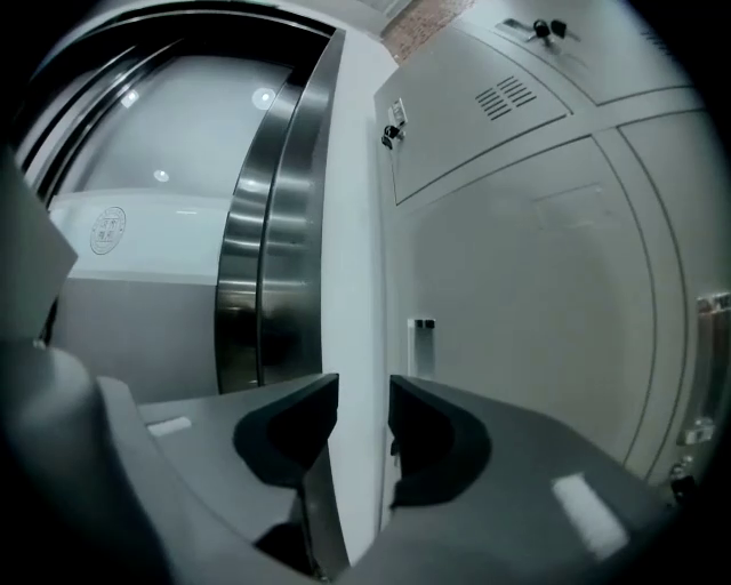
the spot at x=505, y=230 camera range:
14.1 centimeters.
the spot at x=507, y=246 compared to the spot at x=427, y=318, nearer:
The spot at x=507, y=246.
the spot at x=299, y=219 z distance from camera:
24.3 centimeters.
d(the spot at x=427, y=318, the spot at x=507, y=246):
13.1 centimeters.
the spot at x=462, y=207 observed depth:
17.7 centimeters.
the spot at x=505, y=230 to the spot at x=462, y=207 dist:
5.9 centimeters.
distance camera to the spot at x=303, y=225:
24.3 centimeters.
